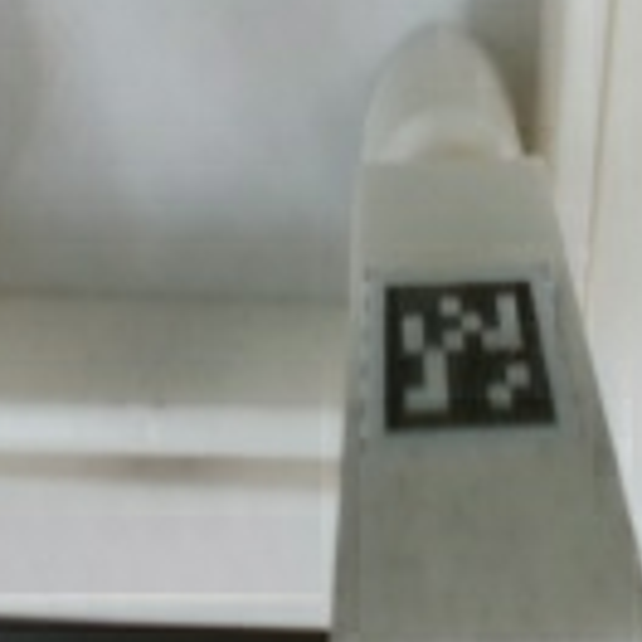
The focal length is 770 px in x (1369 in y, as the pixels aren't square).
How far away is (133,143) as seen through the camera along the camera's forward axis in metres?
0.171

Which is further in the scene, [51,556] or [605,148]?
[51,556]

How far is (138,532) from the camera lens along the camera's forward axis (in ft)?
0.547

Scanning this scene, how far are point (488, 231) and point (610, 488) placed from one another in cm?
3.8

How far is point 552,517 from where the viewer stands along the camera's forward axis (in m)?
0.081

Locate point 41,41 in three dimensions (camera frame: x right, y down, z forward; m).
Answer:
(-0.057, -0.032, 0.167)

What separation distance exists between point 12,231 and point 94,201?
0.019m

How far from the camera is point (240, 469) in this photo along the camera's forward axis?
0.529ft

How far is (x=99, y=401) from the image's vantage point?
162mm

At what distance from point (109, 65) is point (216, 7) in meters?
0.024

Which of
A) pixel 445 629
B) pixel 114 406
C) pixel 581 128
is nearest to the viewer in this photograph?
pixel 445 629

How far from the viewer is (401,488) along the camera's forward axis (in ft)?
0.278

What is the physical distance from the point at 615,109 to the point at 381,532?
7.6cm

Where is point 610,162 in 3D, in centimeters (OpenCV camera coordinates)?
(5.2, -1.6, 13.4)

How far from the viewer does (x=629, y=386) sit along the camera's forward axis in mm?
146

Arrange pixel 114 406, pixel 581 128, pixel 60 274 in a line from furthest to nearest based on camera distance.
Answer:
pixel 60 274 → pixel 114 406 → pixel 581 128

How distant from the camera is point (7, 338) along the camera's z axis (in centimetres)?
17.3

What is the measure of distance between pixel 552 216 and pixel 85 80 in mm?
101

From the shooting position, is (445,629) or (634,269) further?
(634,269)

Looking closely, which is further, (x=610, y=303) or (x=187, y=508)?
(x=187, y=508)

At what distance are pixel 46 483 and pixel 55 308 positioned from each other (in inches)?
0.96

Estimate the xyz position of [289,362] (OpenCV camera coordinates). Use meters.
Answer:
(-0.007, 0.005, 0.167)

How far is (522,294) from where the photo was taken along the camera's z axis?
10.5 centimetres
